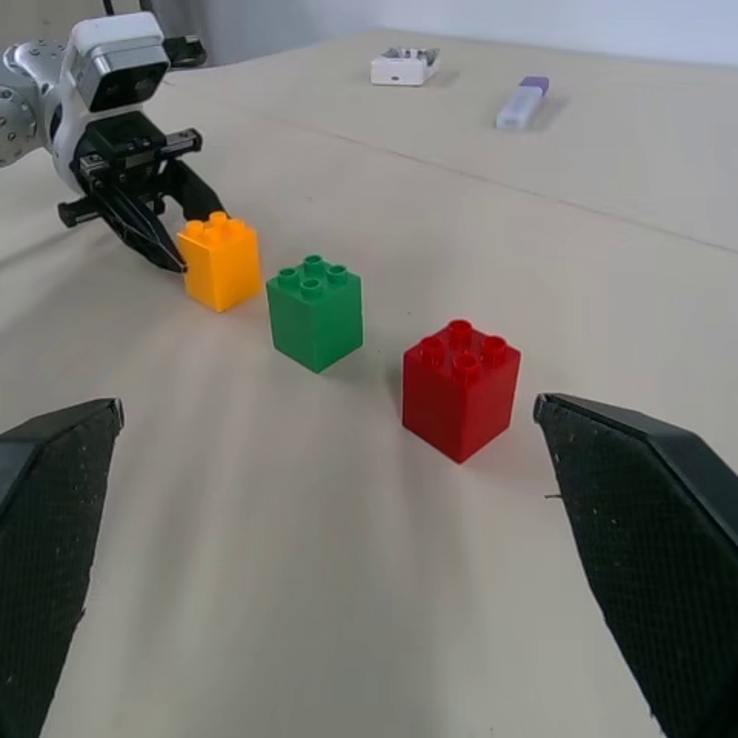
In a Ken Burns effect going from the orange-yellow cube at 217,246 to the red cube at 460,372, does the view drift right or left?

Right.

With a depth crop keeping only points closer than some threshold, which of the red cube at 460,372 or the orange-yellow cube at 217,246 could be kept while the other is removed?

The red cube.

Sweeping your gaze from the left side of the picture, which of the red cube at 460,372 or the orange-yellow cube at 217,246 would you notice earlier?

The orange-yellow cube.

Dragging both straight at the camera, does the red cube at 460,372 reach it after the orange-yellow cube at 217,246?

No.

